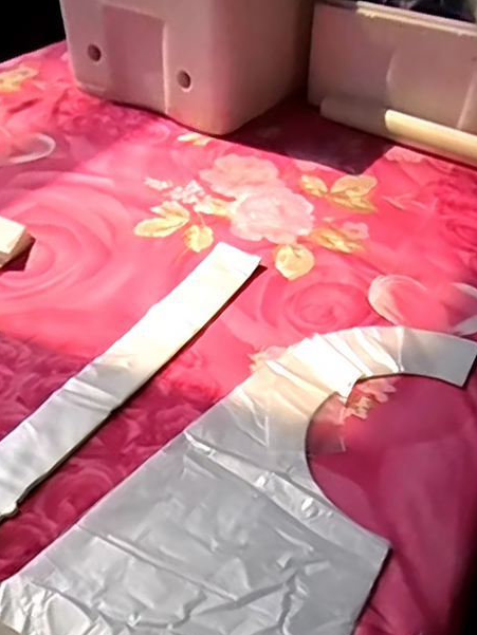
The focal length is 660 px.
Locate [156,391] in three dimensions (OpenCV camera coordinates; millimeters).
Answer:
(-71, 65, 573)

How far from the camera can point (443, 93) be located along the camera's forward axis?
898 mm

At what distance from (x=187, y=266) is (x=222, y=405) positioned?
0.213 m

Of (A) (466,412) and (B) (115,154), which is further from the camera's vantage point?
(B) (115,154)

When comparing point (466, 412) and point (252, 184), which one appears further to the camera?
point (252, 184)

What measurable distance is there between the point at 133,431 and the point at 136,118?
571 mm

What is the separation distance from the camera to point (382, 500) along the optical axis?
0.486 metres

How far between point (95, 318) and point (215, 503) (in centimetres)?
24.4

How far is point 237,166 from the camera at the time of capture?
2.875ft

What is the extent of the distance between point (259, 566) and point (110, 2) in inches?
30.02

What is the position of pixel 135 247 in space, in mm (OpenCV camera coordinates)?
(-111, -75, 736)

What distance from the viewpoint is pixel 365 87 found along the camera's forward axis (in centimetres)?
94.9

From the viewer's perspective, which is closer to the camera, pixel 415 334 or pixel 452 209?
pixel 415 334

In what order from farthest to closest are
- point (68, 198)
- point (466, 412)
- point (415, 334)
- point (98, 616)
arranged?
point (68, 198) → point (415, 334) → point (466, 412) → point (98, 616)

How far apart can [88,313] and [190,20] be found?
42.2 cm

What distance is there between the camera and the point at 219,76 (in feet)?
2.890

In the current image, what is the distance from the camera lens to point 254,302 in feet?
2.205

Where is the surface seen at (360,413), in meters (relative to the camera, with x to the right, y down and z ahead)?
(0.105, 0.083, 0.558)

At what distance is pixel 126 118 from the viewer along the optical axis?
96.9 cm

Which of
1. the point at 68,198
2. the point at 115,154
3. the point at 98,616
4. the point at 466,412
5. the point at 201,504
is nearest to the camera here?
the point at 98,616

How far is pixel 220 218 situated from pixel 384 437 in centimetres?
36.0

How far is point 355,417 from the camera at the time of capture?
55.2 cm

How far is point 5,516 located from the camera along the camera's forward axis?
0.475 m
